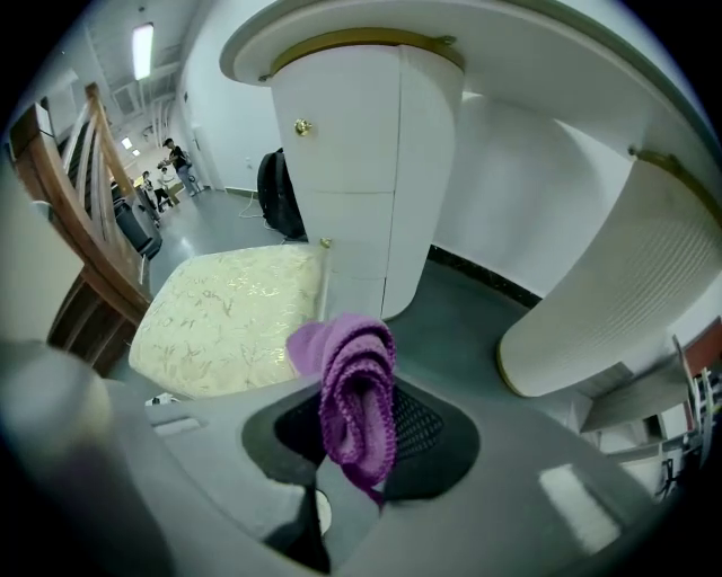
[INFO] the white cabinet at column 361, row 170 distance from viewpoint: 0.232 m.
[INFO] which nearer the point at column 211, row 200 or the seat at column 227, row 321: The seat at column 227, row 321.
[INFO] excess range of the point at column 251, row 236 relative to the point at column 493, row 351: 0.570 m.
[INFO] spatial distance the white cabinet at column 361, row 170 to the seat at column 227, row 321: 0.280 m.
